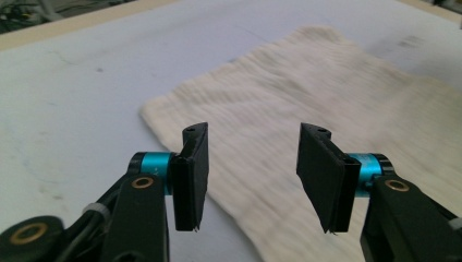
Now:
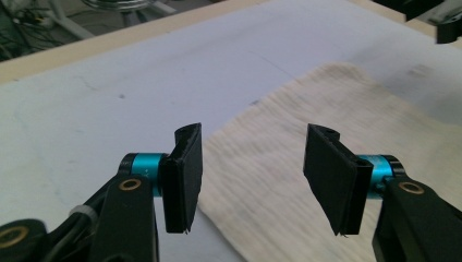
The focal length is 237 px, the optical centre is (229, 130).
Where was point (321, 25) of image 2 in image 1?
out of view
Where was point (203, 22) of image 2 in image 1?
out of view
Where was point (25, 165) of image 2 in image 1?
out of view
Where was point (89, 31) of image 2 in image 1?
hidden
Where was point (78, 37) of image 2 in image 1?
hidden
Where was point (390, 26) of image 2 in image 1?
out of view
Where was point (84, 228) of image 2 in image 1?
on the gripper
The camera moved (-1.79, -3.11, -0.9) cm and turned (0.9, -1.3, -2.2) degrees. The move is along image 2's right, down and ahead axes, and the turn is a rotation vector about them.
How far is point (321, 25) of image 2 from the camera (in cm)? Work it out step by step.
In image 1: out of view, so can't triangulate
Depth by eye ≈ 43.7 cm
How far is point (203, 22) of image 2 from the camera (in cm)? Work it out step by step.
In image 1: out of view, so can't triangulate
Depth by eye ≈ 39.9 cm
